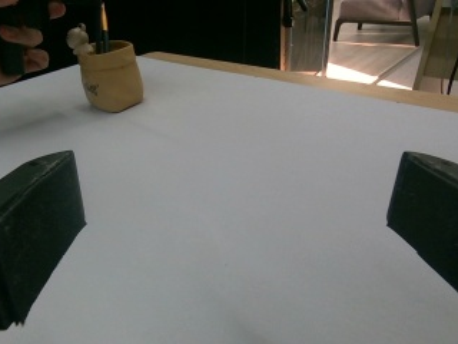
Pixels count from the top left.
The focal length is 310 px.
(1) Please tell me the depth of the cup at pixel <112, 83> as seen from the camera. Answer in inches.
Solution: About 15.4 inches.
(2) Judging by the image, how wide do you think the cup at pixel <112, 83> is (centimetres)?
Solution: About 7.6 centimetres.
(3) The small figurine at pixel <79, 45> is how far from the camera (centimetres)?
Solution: About 39.0 centimetres.
